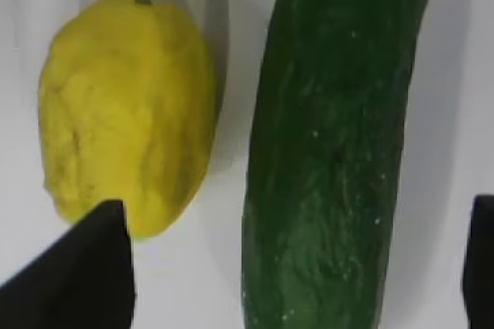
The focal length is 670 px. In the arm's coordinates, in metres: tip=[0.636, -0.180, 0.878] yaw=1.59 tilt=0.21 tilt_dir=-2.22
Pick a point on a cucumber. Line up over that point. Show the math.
Cucumber: at (339, 144)
Where the gripper would land: (320, 156)
Gap right in the picture ≈ 0.004 m
Gap up in the picture ≈ 0.004 m
Picture right, in the arm's axes = (cos(yaw), sin(yaw)) = (cos(1.59), sin(1.59)) = (-0.019, 1.000)
Picture up, in the arm's axes = (-sin(yaw), cos(yaw)) = (-1.000, -0.019)
Move = gap right * picture right + gap up * picture up = 0.004 * (-0.019, 1.000) + 0.004 * (-1.000, -0.019) = (-0.004, 0.004) m
New position = tip + move = (0.636, -0.180) + (-0.004, 0.004) = (0.632, -0.176) m
Length of the move = sqrt((-0.004)^2 + 0.004^2) = 0.006 m
Already lined up (within 0.02 m)? 0.006 < 0.02, so yes
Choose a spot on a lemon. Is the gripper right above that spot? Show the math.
Lemon: at (127, 115)
Where the gripper would land: (320, 156)
Gap right in the picture ≈ -0.047 m
Gap up in the picture ≈ 0.009 m
Picture right, in the arm's axes = (cos(yaw), sin(yaw)) = (cos(1.59), sin(1.59)) = (-0.019, 1.000)
Picture up, in the arm's axes = (-sin(yaw), cos(yaw)) = (-1.000, -0.019)
Move = gap right * picture right + gap up * picture up = -0.047 * (-0.019, 1.000) + 0.009 * (-1.000, -0.019) = (-0.008, -0.047) m
New position = tip + move = (0.636, -0.180) + (-0.008, -0.047) = (0.628, -0.227) m
Length of the move = sqrt((-0.008)^2 + (-0.047)^2) = 0.048 m
Lined up (within 0.02 m)? 0.048 >= 0.02, so no
